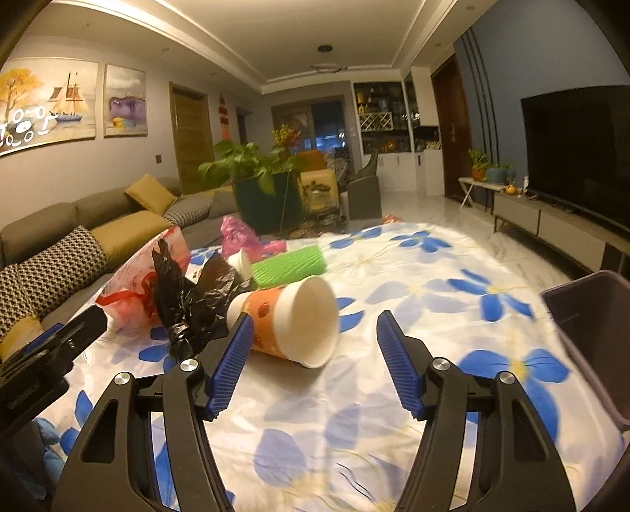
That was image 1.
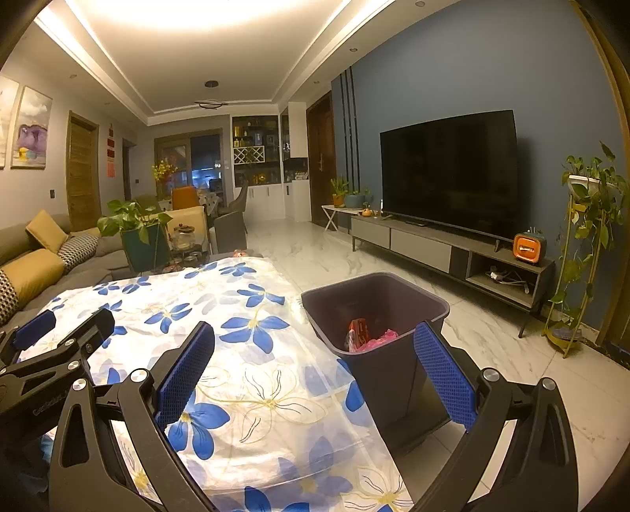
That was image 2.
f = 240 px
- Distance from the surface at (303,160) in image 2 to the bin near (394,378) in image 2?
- 476.9 centimeters or so.
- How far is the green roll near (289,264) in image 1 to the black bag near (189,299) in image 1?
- Roughly 17.0 centimeters.
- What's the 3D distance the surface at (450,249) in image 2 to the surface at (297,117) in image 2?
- They're about 408.0 centimeters apart.
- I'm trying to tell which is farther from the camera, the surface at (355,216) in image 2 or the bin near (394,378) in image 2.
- The more distant is the surface at (355,216) in image 2.
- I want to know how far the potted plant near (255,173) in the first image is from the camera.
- I'd estimate 55.1 centimeters.
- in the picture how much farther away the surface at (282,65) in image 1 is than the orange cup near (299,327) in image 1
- Something like 314.8 centimeters.
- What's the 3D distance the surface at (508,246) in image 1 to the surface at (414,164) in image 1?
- About 343.0 centimeters apart.
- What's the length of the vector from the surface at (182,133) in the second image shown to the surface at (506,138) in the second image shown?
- That's roughly 546.0 centimeters.
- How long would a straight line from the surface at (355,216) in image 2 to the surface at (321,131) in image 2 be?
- Roughly 228.5 centimeters.
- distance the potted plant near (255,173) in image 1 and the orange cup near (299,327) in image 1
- It comes to 47.9 centimeters.
